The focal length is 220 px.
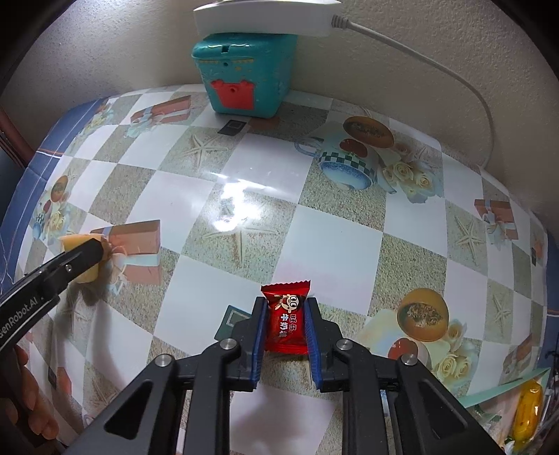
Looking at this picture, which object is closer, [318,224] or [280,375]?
[280,375]

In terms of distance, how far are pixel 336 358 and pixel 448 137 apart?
0.881 feet

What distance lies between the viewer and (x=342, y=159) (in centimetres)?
16.8

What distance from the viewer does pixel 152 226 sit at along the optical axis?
0.145 m

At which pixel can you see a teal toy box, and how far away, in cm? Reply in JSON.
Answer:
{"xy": [244, 75], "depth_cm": 13.1}

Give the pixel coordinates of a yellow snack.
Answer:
(527, 410)

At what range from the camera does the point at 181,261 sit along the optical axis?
137 millimetres

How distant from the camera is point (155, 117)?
0.624 ft

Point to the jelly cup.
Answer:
(78, 244)

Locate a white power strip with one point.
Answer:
(266, 15)

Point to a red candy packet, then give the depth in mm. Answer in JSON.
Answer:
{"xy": [285, 321], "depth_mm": 113}

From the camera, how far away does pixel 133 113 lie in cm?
19.6

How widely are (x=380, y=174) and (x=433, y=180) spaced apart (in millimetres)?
62

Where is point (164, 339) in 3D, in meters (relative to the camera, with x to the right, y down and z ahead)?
(-0.080, 0.063, 0.120)

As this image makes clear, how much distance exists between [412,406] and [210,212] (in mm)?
159

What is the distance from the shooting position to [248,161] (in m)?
0.164

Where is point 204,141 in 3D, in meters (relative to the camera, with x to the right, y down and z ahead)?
(-0.073, -0.097, 0.173)

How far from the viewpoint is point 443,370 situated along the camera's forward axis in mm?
113

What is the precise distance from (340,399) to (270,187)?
0.157 m

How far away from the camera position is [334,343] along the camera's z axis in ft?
0.258

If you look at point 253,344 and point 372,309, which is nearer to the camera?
point 253,344

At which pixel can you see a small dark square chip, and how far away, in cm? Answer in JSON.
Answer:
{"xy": [234, 126], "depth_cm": 18.0}

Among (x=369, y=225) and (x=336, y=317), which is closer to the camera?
(x=336, y=317)
